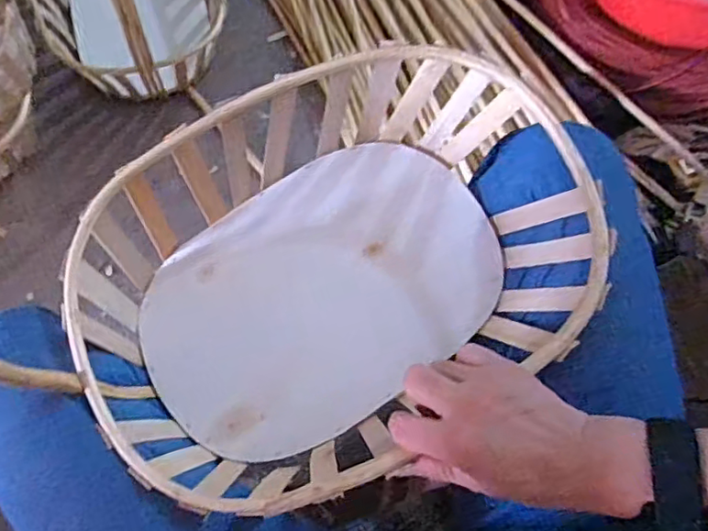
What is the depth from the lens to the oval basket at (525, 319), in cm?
48.5
